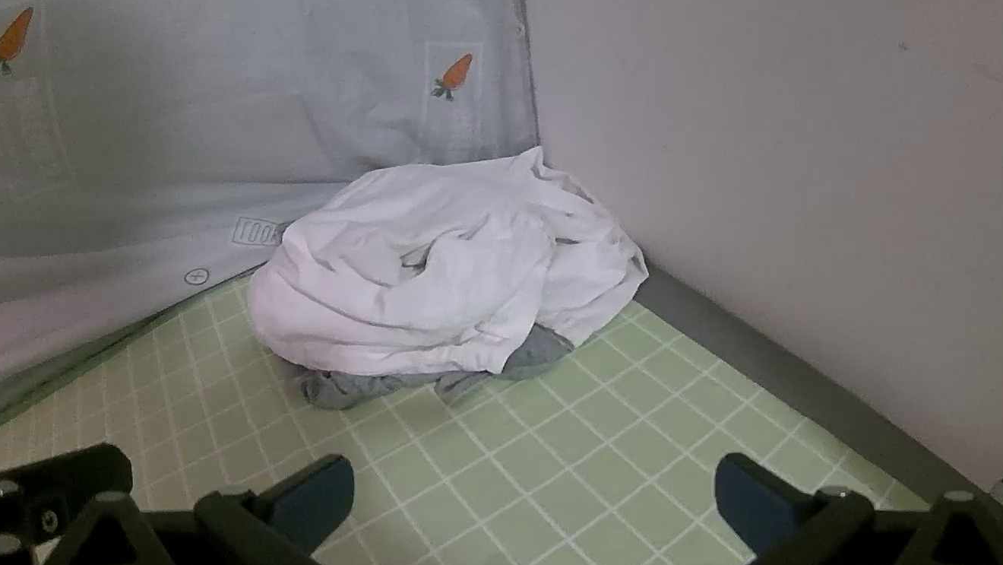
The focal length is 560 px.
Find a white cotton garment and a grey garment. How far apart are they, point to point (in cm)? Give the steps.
White cotton garment: pixel (423, 269), depth ≈ 48.5 cm
Grey garment: pixel (330, 389), depth ≈ 47.6 cm
Difference in the image plane ≈ 13.6 cm
Depth difference = 48.5 - 47.6 = 0.9 cm
Total distance = √(difference in the image plane² + depth difference²) = √(13.6² + 0.9²) = 13.6 cm
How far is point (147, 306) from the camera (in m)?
0.552
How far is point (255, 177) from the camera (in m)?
0.582
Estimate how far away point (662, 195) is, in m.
0.519
